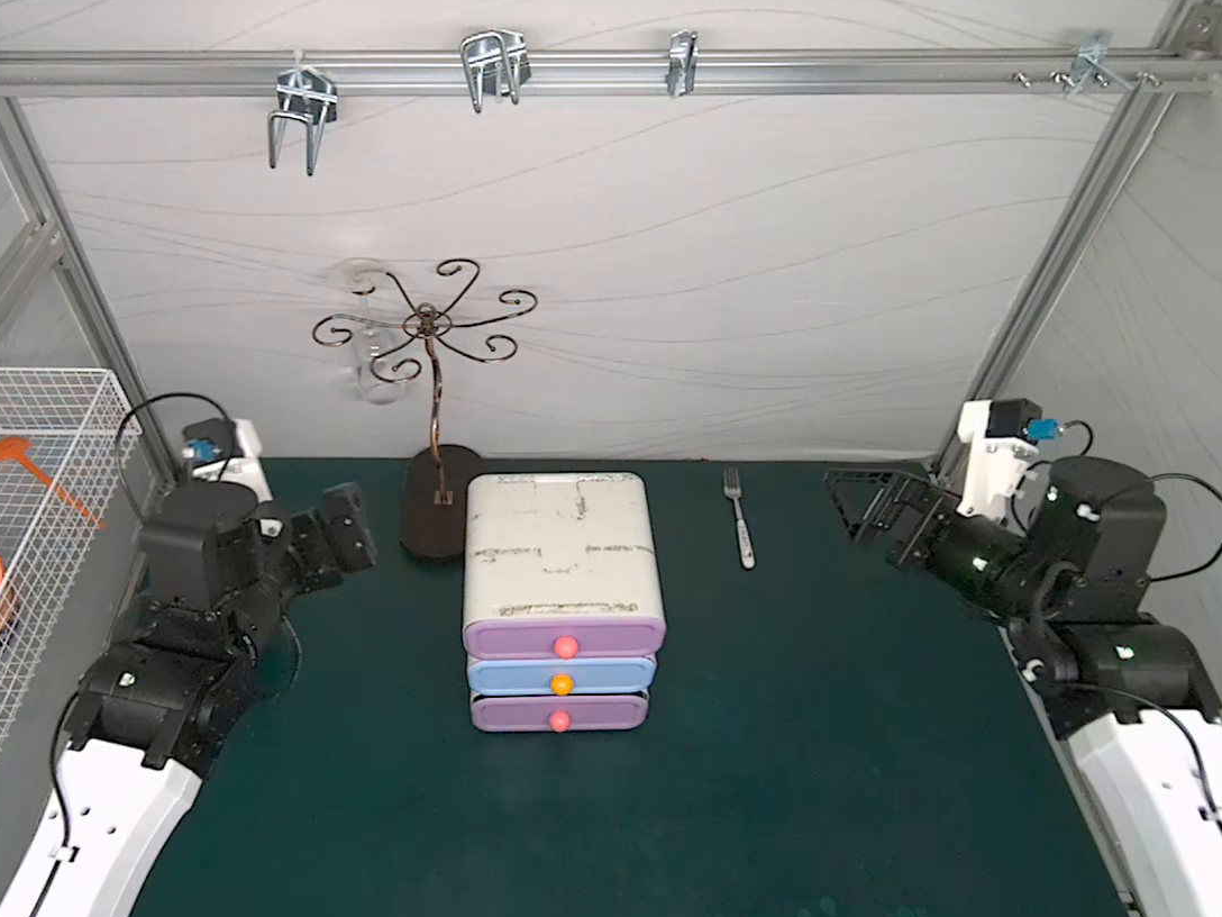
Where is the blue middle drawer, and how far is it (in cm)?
(485, 677), 86.5 cm
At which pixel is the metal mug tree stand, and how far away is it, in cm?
(441, 489), 115.0 cm
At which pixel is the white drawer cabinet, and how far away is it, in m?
(563, 544), 0.848 m
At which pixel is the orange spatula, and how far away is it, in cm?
(12, 448), 80.3 cm
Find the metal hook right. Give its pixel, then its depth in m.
(1090, 62), 0.784 m
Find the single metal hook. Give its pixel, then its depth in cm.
(683, 66), 79.9 cm
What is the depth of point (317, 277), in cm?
100.5
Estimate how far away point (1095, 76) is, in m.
0.799
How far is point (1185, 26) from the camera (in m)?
0.793
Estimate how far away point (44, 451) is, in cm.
80.3
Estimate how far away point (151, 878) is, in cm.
46.3
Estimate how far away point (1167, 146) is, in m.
0.868
